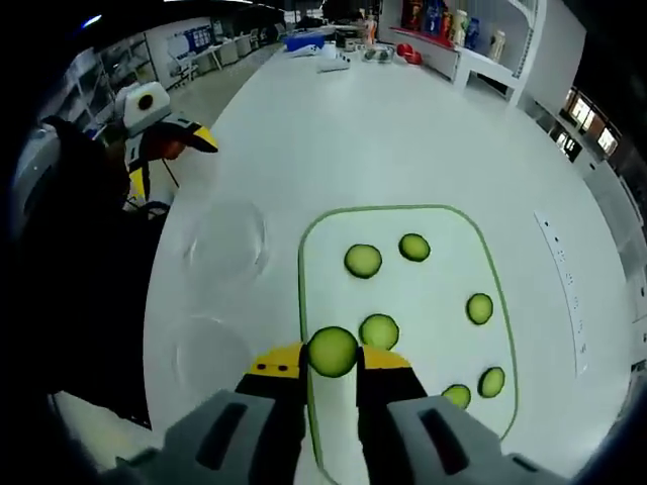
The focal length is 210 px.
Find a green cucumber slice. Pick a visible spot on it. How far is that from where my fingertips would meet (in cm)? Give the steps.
Where the fingertips would meet: at (352, 330), depth: about 12.8 cm
Green cucumber slice: at (362, 260), depth: about 19.1 cm
Ahead = object depth - fingertip depth = 19.1 - 12.8 = 6.3 cm
Right of the fingertips: about 1.3 cm
Down from the fingertips: about -4.1 cm
Distance = sqrt(ahead^2 + right^2 + down^2) = sqrt(6.3^2 + 1.3^2 + (-4.1)^2) = 7.6 cm
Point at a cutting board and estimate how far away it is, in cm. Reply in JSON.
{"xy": [426, 295], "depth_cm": 17.9}
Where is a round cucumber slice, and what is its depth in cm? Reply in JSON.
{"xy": [378, 330], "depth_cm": 16.1}
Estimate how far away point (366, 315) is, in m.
0.172
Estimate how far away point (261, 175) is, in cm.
26.5
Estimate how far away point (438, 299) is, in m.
0.177
